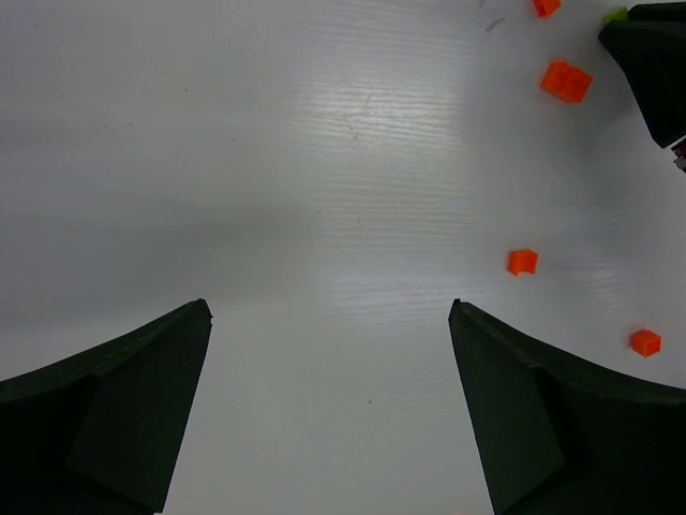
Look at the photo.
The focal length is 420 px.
Q: I'm trying to tell which is farther from the camera, pixel 503,205 or pixel 51,234. Reply in plain English.
A: Pixel 503,205 is the more distant one.
